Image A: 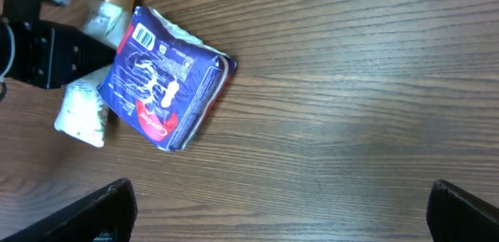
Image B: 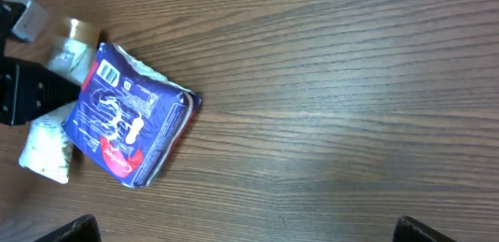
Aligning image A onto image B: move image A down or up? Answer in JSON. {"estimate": "down"}
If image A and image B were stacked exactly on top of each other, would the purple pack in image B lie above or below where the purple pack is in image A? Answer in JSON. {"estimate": "below"}
